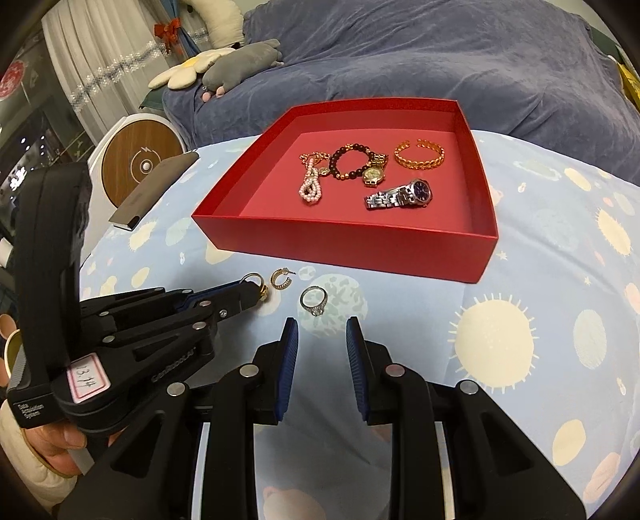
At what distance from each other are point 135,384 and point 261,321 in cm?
11.6

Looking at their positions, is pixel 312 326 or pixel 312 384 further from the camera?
pixel 312 326

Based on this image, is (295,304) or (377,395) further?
(295,304)

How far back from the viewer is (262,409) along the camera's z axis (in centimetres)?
6.4

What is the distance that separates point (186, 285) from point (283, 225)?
13.3 centimetres

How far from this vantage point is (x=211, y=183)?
0.338 meters

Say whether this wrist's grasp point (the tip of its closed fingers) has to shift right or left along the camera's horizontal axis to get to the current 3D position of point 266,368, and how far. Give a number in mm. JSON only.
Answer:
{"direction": "left", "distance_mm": 21}

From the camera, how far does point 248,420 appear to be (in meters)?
0.058

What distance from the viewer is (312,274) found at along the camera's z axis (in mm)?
192

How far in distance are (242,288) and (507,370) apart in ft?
0.600

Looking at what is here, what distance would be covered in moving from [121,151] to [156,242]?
0.856 meters

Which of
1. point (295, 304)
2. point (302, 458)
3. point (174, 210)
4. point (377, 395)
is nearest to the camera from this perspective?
point (377, 395)

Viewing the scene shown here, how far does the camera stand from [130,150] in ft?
2.437

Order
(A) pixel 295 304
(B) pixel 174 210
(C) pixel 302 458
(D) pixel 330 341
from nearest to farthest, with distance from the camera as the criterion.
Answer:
1. (C) pixel 302 458
2. (D) pixel 330 341
3. (A) pixel 295 304
4. (B) pixel 174 210

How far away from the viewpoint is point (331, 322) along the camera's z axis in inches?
6.46

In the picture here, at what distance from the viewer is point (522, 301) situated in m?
0.129

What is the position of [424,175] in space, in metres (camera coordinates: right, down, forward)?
(0.108, -0.087, 0.228)

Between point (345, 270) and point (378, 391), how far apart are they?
120mm

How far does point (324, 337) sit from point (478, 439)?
0.405ft

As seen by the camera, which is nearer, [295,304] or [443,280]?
[443,280]

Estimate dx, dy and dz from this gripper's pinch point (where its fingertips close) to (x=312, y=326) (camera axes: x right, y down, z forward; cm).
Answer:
(-0.6, 0.9, 3.7)

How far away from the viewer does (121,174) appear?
0.740 meters

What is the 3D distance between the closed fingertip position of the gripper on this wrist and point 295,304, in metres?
0.054

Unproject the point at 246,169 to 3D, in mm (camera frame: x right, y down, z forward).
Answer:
(-84, -104, 259)

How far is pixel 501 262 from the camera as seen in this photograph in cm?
15.2

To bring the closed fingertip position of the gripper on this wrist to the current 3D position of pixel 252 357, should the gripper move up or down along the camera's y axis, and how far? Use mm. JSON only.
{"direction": "down", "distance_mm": 33}

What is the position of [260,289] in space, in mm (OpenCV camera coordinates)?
(-44, 22, 177)
